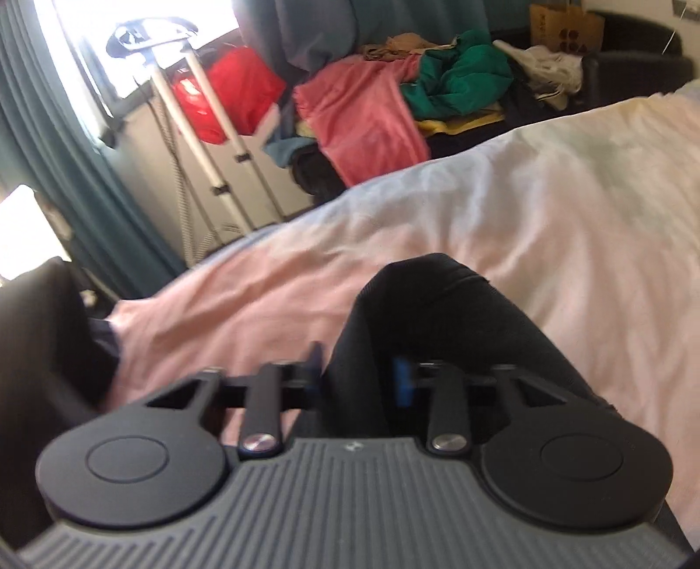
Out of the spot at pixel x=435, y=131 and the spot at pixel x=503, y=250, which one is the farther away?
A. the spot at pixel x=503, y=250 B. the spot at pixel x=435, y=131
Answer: B
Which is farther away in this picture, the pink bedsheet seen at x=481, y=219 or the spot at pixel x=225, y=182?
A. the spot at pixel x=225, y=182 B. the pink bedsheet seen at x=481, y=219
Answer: A
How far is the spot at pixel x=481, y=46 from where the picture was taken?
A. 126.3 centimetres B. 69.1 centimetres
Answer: B
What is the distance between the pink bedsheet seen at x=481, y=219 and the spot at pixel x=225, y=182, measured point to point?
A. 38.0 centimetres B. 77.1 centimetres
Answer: B
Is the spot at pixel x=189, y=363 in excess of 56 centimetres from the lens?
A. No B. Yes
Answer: A
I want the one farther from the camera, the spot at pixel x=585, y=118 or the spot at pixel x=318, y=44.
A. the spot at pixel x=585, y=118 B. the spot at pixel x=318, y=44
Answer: B
